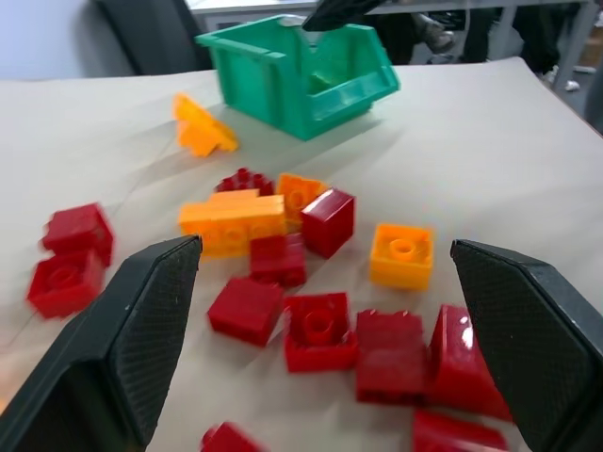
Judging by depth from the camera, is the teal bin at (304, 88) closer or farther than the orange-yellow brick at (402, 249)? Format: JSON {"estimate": "farther"}
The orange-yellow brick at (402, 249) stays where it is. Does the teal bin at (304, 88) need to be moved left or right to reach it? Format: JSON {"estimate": "right"}
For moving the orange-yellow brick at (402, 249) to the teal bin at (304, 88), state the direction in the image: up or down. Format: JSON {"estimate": "up"}
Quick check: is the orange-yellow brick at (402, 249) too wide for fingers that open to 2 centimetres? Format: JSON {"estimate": true}
